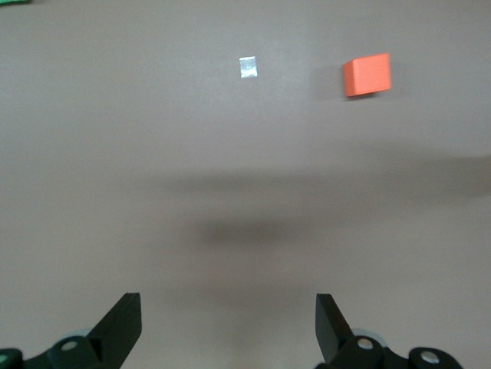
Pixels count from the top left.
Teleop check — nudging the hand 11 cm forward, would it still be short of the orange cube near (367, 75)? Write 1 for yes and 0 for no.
1
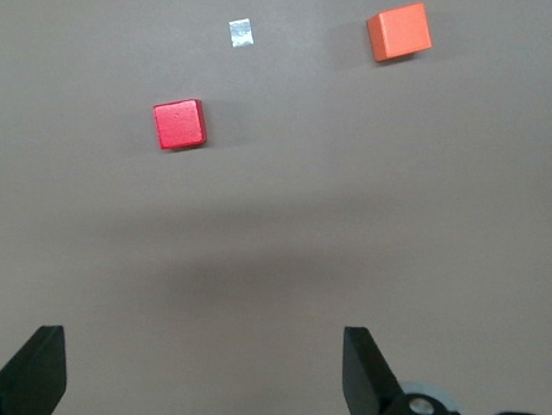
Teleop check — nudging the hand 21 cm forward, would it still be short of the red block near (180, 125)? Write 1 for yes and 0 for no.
1
